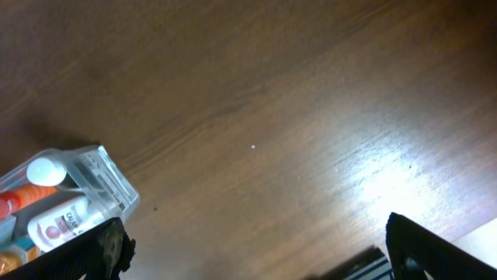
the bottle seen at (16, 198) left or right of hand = Left.
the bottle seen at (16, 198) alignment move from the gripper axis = 28.0 centimetres to the left / 12.0 centimetres down.
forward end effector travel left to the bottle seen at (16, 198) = 17.2 centimetres.
